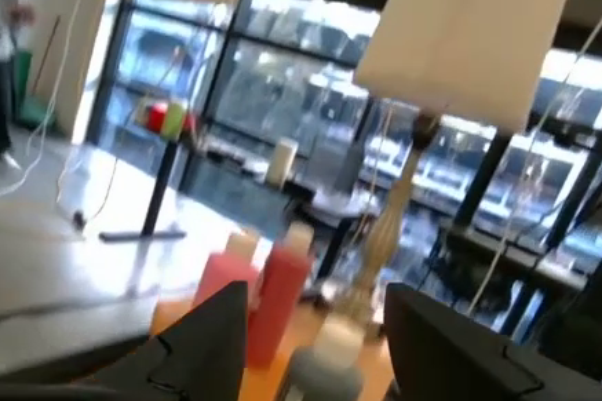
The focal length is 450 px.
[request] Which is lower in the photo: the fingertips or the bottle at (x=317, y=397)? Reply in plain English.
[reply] In the photo, the bottle at (x=317, y=397) appears lower than the fingertips.
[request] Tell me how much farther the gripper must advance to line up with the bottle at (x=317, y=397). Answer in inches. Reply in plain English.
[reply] Counting only the direction the gripper points, the bottle at (x=317, y=397) is ahead of the jaw tips by 4.8 inches.
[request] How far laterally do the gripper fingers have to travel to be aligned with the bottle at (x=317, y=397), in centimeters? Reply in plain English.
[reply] The lateral move that lines the hand up with the bottle at (x=317, y=397) is 1.6 centimeters right.
